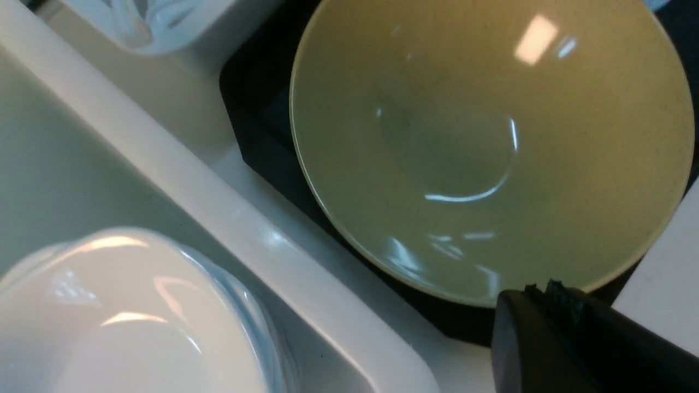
the point at (128, 76) distance to camera: 39.7 centimetres.
camera depth of the point at (573, 370): 8.6 centimetres.
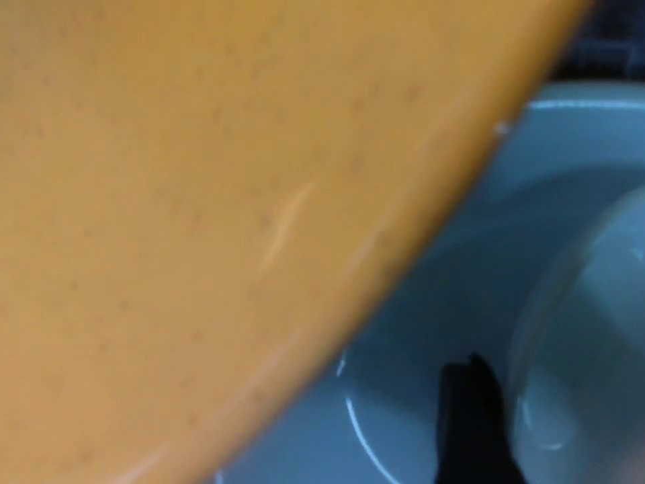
the point at (641, 168) distance to camera: 12.9 centimetres.
camera depth of the point at (617, 336): 13.7 centimetres.
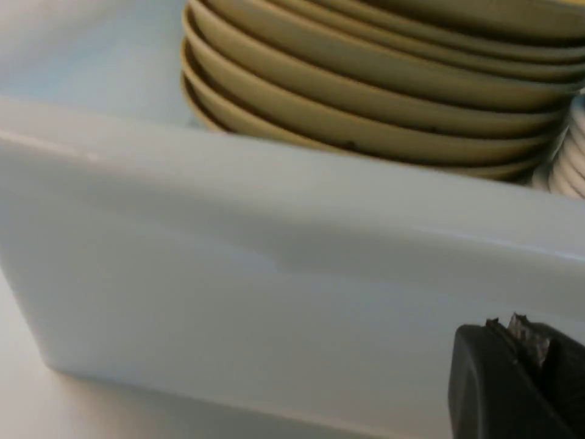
the point at (222, 163) distance to camera: 13.9 centimetres.
camera depth of the point at (3, 342): 26.8 centimetres.
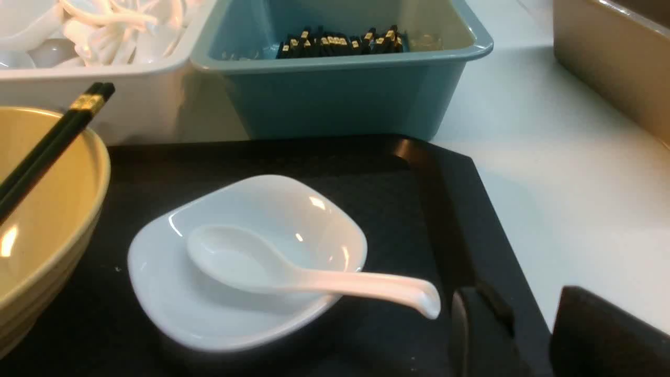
the point at (466, 189) distance to camera: 34.1 centimetres.
camera depth of the point at (203, 24): 41.1 centimetres.
